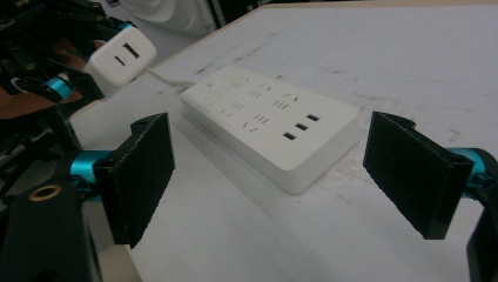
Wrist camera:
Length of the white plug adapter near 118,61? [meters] 0.049
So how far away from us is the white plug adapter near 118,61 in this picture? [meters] 0.180
